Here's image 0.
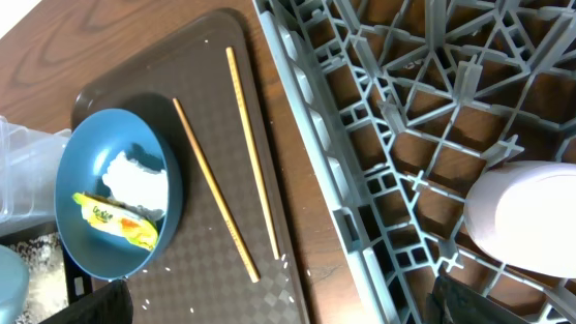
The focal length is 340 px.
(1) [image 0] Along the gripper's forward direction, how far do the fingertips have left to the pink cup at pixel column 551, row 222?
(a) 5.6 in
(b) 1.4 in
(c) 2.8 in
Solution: (c)
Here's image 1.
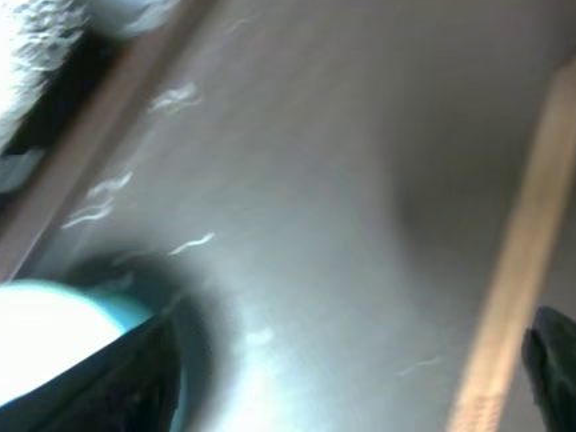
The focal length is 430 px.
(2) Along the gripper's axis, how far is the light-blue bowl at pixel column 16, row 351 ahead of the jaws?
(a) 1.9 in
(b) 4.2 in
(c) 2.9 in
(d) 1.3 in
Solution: (c)
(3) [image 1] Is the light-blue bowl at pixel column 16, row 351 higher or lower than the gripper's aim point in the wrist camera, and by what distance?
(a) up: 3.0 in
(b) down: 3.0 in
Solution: (b)
